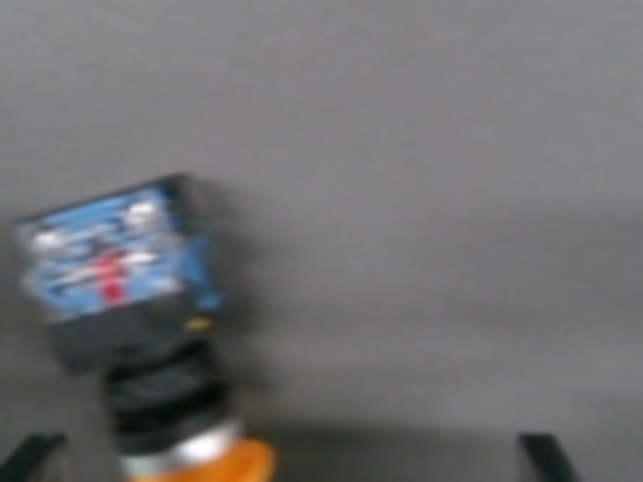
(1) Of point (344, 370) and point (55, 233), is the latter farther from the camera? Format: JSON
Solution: {"value": false}
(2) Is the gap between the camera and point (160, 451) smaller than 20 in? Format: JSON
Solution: {"value": true}
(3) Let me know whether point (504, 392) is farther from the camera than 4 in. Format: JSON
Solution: {"value": true}
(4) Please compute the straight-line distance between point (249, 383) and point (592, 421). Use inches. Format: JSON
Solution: {"value_in": 3.6}
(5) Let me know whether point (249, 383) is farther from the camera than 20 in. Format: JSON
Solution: {"value": false}
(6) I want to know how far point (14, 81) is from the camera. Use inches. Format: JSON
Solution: {"value_in": 7.6}
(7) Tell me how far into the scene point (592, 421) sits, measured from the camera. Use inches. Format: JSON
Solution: {"value_in": 7.9}
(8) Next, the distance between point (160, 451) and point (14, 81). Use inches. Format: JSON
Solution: {"value_in": 3.9}
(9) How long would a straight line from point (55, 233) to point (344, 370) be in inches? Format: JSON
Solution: {"value_in": 3.2}
